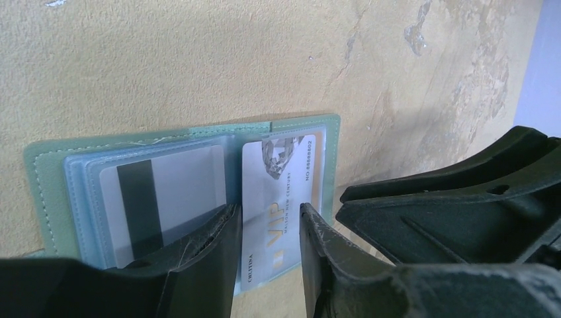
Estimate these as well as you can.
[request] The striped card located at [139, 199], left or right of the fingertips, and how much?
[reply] 5.6 cm left
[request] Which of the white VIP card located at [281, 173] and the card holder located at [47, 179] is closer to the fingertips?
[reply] The white VIP card
